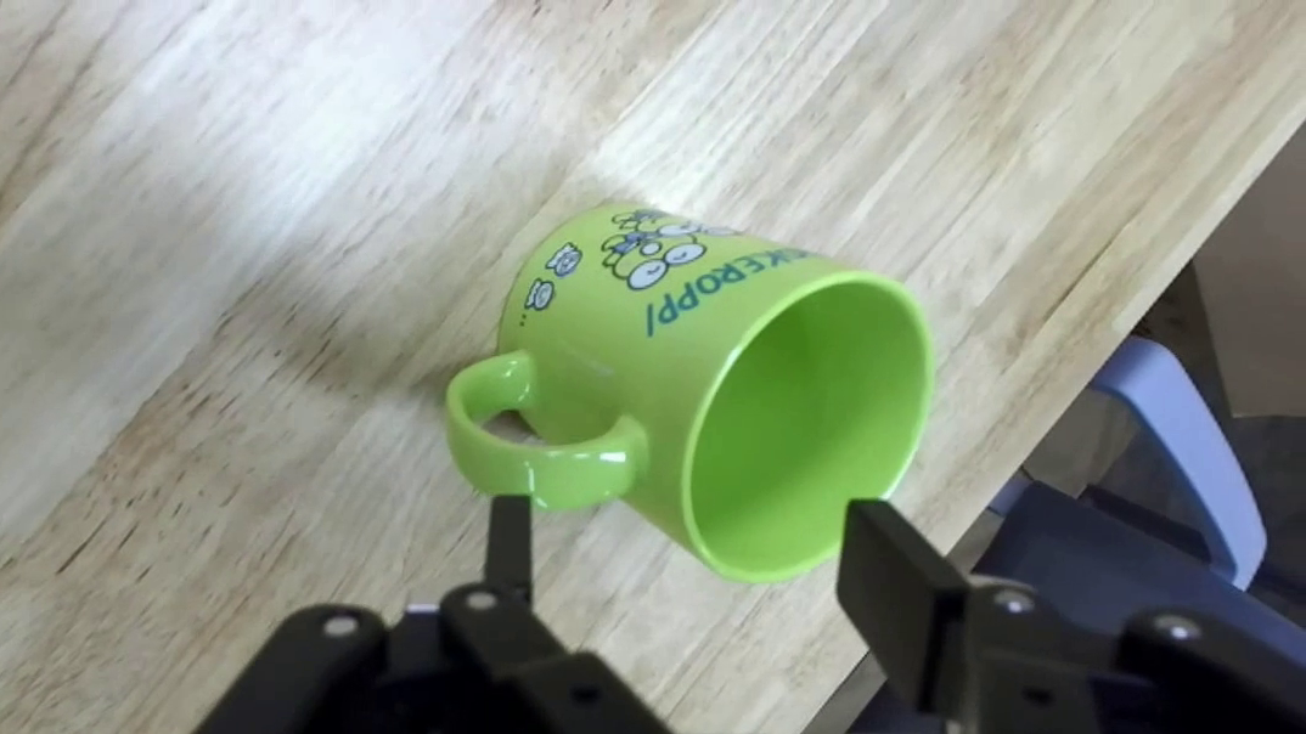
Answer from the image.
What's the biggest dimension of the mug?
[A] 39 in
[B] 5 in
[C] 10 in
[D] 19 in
B
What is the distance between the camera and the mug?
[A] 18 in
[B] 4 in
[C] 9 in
C
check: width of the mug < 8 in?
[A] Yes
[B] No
A
